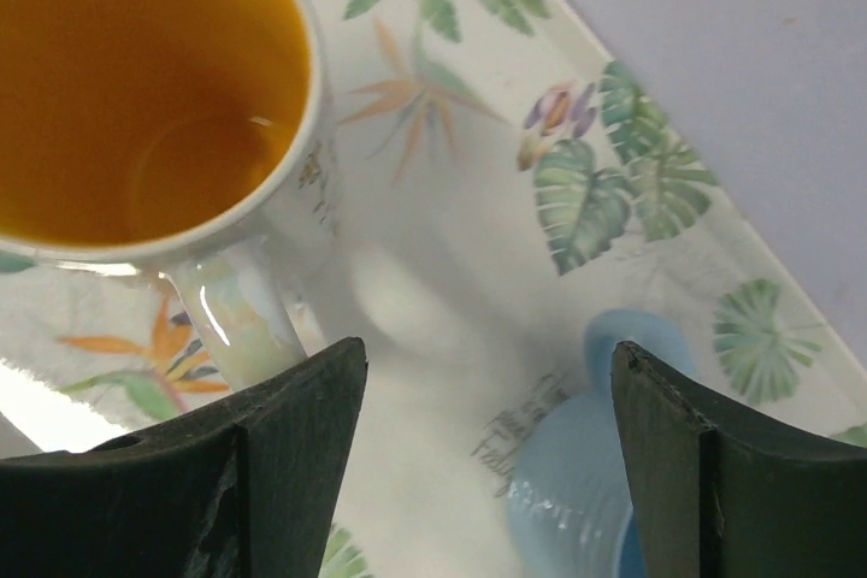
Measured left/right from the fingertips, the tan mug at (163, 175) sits 5.3 inches to the left.
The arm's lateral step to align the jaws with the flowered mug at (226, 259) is 2.5 inches to the left.
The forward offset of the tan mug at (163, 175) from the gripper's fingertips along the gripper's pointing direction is 3.4 inches.
